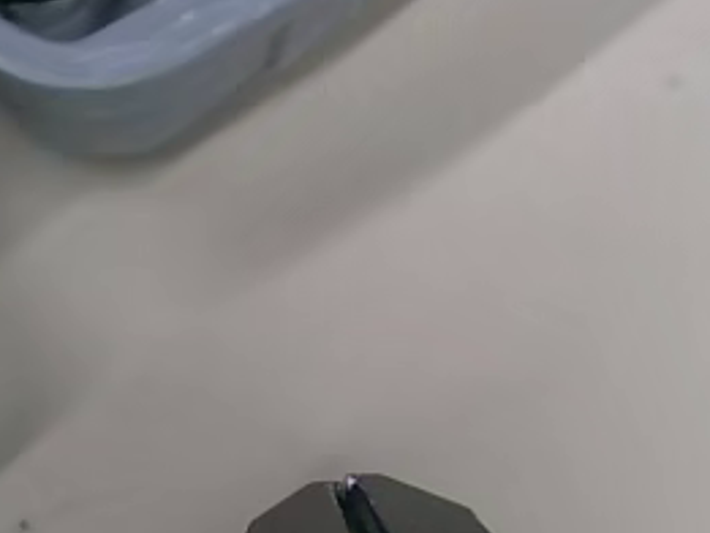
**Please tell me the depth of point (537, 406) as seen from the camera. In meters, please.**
0.109 m.

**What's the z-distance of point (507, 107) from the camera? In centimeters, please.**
12.5 cm.

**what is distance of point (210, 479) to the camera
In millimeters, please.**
106 mm.

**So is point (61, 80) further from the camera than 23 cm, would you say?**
No.

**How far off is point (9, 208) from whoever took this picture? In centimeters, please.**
11.6 cm.

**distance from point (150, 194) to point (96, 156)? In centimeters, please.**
0.8 cm.

